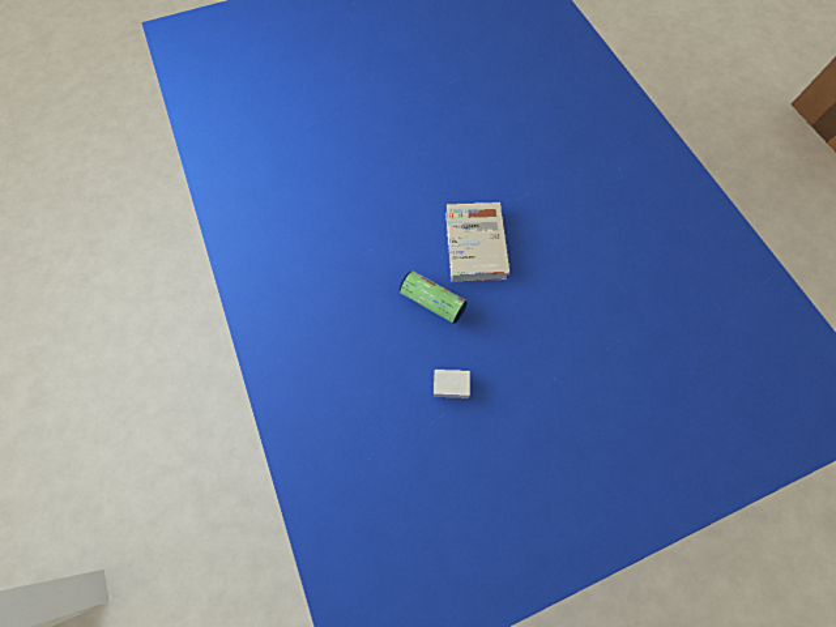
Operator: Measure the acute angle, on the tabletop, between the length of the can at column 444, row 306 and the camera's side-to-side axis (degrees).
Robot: 32
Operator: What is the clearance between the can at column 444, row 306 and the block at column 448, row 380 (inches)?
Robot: 3.9
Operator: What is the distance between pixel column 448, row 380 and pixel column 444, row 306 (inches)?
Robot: 5.8
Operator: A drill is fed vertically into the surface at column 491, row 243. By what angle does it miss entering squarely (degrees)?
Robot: 0
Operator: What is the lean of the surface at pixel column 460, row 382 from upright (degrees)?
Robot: 90
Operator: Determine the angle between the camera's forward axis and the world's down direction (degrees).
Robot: 22
